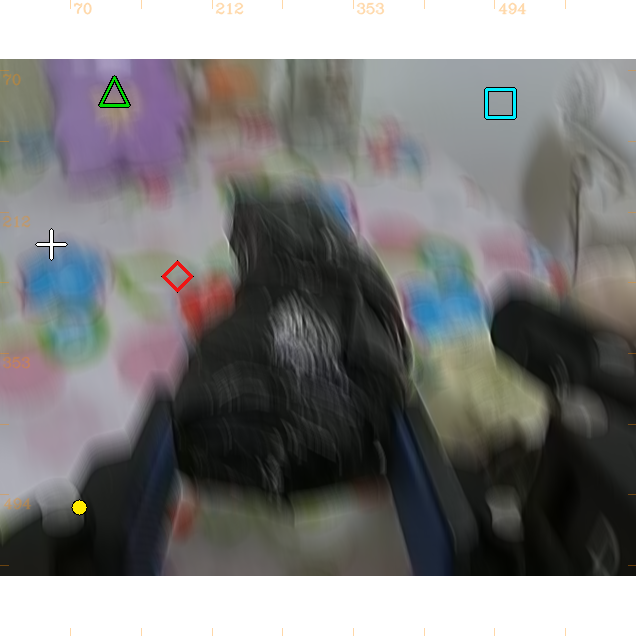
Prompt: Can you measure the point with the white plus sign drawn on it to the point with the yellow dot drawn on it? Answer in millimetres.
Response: Approximately 414 mm.

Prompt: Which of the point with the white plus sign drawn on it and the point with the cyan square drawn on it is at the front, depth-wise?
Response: The point with the white plus sign drawn on it.

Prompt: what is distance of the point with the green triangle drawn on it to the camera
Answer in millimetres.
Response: Approximately 478 mm.

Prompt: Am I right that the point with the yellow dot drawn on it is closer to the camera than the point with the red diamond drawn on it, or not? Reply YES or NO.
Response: YES.

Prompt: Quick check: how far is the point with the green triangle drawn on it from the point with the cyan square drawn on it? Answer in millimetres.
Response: Approximately 568 mm.

